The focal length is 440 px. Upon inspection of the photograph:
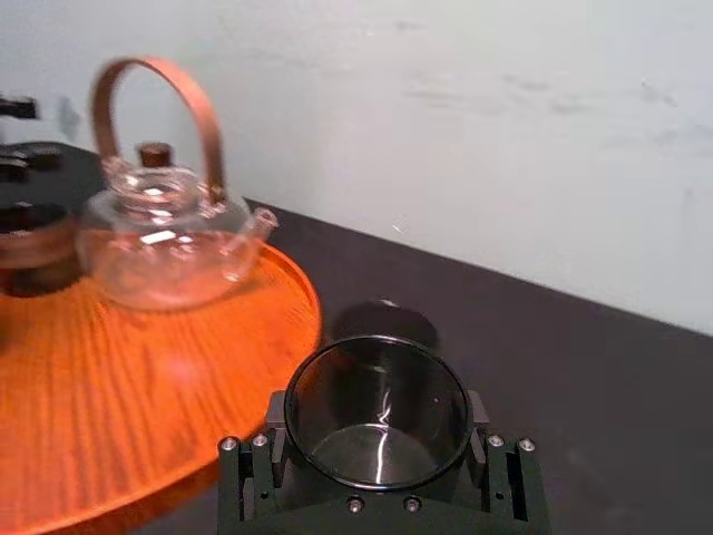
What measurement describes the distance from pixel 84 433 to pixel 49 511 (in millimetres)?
47

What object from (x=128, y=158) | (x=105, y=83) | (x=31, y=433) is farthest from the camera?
(x=128, y=158)

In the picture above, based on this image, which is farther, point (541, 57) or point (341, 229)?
point (341, 229)

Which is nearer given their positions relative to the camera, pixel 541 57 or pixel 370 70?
pixel 541 57

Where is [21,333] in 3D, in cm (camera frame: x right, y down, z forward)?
(-25.4, 4.5, 32.7)

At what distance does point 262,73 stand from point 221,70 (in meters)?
0.068

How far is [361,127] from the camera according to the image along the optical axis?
18.96 inches

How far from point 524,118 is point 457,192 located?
3.72 inches

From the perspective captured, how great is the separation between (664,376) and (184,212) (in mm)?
386

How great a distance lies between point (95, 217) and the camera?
34.8 cm

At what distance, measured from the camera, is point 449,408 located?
18.0 centimetres

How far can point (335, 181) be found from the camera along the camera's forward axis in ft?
1.726

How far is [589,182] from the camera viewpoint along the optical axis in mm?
389

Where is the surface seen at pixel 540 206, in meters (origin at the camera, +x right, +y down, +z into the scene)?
(0.174, -0.065, 0.418)

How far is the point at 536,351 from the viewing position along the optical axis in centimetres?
34.5

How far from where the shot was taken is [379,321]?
11.59 inches

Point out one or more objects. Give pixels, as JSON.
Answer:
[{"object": "glass", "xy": [379, 408]}]

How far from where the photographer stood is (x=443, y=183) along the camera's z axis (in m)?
0.458
